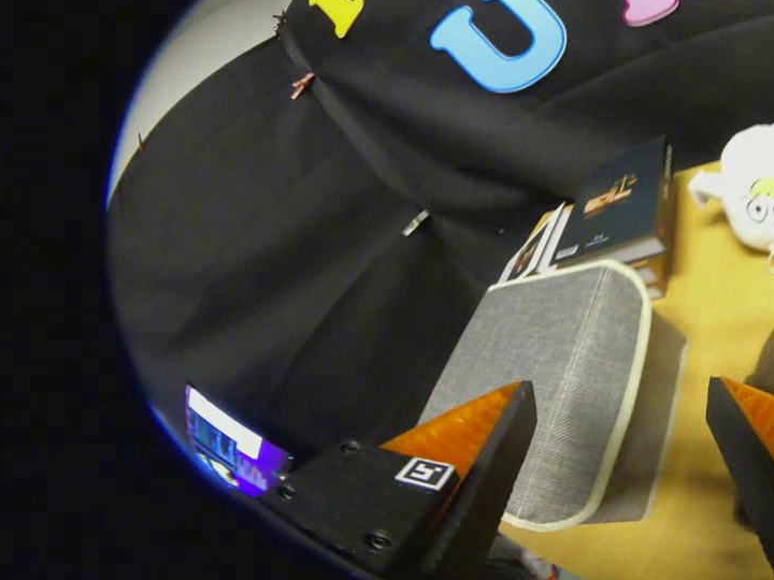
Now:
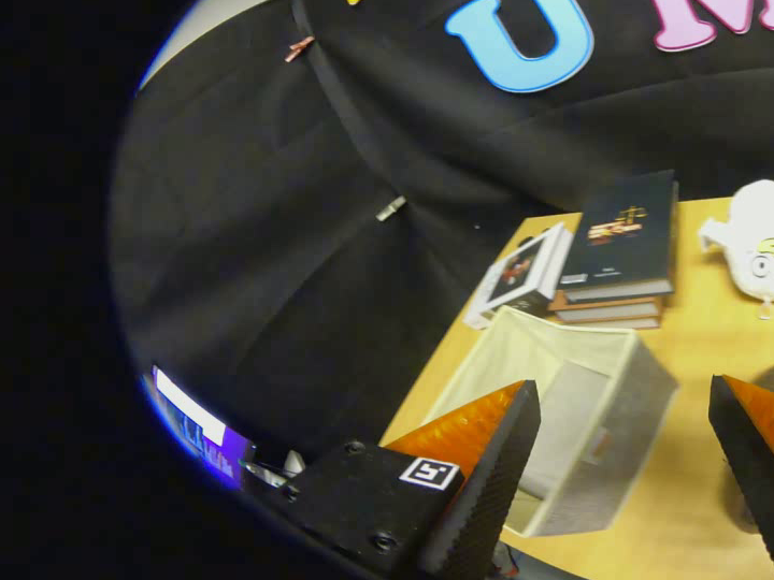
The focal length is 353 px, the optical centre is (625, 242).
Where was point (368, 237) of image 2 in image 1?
[396, 252]
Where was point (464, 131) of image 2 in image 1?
[469, 137]
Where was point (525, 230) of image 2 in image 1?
[541, 224]
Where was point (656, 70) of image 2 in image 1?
[632, 46]
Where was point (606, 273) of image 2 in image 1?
[597, 240]
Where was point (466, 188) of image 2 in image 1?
[482, 193]
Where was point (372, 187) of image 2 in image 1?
[395, 205]
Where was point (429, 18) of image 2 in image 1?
[414, 38]
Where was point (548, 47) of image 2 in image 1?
[527, 44]
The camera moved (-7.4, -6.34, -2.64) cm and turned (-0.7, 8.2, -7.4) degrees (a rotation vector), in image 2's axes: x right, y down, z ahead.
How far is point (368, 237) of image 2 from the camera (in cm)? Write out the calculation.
Same point in image 1: (396, 252)
Lens distortion: too large to triangulate
Estimated depth ≈ 86.4 cm
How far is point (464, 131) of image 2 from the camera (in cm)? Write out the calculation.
Same point in image 1: (469, 137)
Lens distortion: too large to triangulate
Estimated depth ≈ 79.1 cm
